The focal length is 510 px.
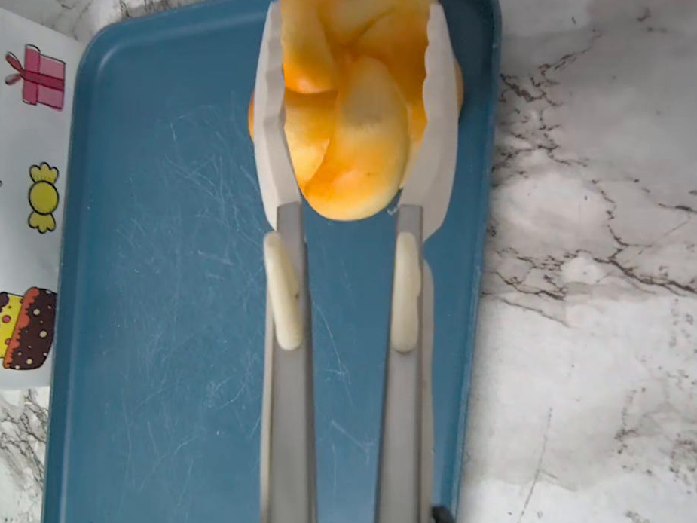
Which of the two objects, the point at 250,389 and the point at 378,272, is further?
the point at 250,389

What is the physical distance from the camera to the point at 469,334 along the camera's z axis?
0.20m

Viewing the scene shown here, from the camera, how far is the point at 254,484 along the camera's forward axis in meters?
0.25

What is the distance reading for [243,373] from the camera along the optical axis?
0.844 feet

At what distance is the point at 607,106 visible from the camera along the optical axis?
0.614ft

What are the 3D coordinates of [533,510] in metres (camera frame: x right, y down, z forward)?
(0.071, 0.089, 0.192)

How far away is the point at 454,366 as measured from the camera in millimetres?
206

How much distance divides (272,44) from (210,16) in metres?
0.14

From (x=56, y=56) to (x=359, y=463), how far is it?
27.8cm

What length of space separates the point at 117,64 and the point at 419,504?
325 mm

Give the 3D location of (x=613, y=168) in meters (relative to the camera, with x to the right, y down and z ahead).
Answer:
(0.095, -0.031, 0.185)

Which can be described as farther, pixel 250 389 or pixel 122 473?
pixel 122 473

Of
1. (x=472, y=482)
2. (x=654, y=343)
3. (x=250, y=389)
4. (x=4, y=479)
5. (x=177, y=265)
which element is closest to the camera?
(x=654, y=343)

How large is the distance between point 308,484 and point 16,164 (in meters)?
0.29

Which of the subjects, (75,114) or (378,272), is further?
(75,114)

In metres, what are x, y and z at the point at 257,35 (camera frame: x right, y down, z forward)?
(-0.047, -0.108, 0.266)

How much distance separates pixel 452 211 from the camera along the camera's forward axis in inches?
8.21

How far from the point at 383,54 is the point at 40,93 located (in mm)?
237

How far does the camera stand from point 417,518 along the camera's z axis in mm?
80

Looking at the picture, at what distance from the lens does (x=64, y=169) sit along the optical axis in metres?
0.32

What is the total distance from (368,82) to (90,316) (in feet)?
0.83

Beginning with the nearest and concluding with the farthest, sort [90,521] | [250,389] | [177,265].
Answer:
[250,389] → [177,265] → [90,521]

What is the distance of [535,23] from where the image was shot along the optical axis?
0.20 metres
